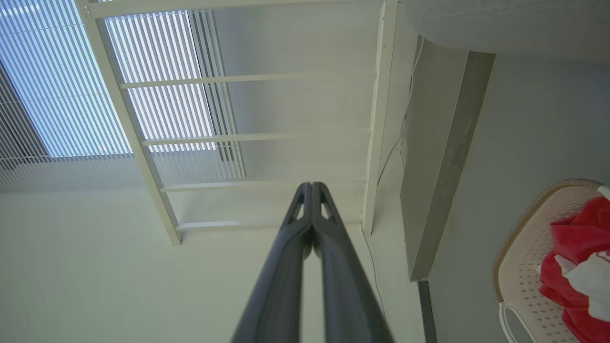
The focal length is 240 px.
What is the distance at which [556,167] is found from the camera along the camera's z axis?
16.94 inches

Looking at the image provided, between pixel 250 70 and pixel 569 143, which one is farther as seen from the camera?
pixel 250 70

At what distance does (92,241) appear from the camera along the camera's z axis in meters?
1.061

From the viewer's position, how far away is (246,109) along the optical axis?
1002 millimetres

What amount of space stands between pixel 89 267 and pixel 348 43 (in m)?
1.480

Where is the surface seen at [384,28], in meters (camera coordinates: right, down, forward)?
(0.226, -0.404, 0.659)

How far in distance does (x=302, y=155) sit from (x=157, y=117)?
59.3 cm

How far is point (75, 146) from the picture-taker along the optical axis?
112.2 centimetres

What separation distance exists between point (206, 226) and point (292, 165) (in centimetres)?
47.1

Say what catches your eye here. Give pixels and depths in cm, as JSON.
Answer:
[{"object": "basket", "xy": [524, 257], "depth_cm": 39.9}]

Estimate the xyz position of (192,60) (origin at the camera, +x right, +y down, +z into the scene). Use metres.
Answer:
(-0.387, -0.380, 0.795)

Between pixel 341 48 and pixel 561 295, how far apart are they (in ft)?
3.017

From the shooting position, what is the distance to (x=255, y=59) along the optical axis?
91.7 centimetres

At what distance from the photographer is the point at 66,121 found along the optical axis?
1.057 meters

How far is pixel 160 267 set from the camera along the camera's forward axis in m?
1.007

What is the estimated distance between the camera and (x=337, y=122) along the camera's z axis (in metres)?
1.042

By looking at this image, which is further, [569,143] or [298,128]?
[298,128]

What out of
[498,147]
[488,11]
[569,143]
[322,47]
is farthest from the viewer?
[322,47]
